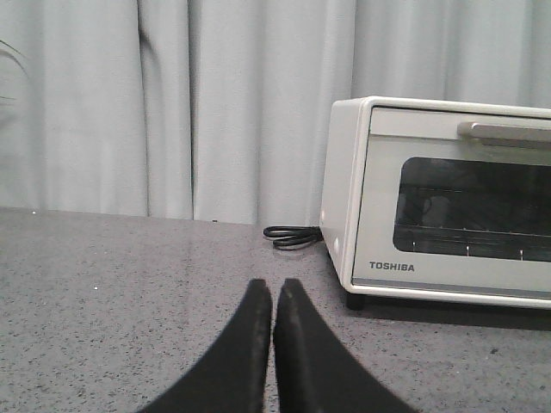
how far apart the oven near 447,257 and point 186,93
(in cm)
~45.8 cm

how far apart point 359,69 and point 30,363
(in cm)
~58.5 cm

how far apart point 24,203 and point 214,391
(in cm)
~75.2 cm

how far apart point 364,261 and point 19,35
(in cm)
~61.6 cm

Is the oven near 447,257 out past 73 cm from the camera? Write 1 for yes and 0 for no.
0

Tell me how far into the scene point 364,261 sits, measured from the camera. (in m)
~0.395 m

